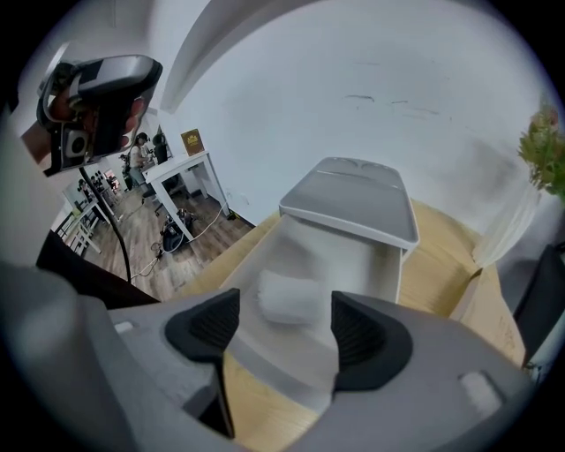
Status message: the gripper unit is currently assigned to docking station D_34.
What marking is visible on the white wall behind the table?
Faint dark scuff marks

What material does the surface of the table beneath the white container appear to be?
The table surface appears to be made of light-coloured wood or a wood-effect material.

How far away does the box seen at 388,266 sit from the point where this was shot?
151 mm

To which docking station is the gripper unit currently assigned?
The gripper unit is currently assigned to docking station D_34.

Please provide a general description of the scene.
A gripper with dark fingertips is positioned over a light-coloured table holding an open white container with a white object inside and a grey and white lid or tray resting at its far end. A hand holds a device with a cable on the left, and flowers in a white vase stand on the right. In the background, there are people, a white table and further equipment on a wood-look floor.

